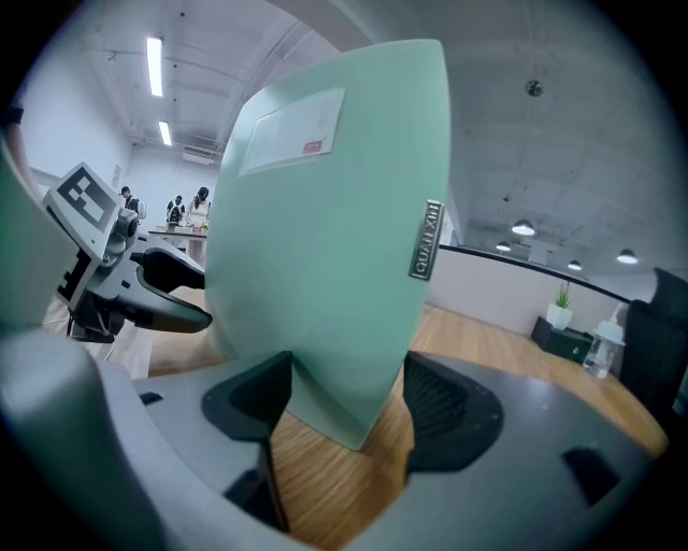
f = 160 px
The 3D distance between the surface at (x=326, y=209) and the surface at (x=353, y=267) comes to 0.032 m.
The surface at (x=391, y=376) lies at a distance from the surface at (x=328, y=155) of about 0.118 m.
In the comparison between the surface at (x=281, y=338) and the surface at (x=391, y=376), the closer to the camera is the surface at (x=391, y=376).
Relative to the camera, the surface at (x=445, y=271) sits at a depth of 0.602 m.
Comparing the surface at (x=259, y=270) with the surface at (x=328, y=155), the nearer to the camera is the surface at (x=328, y=155).
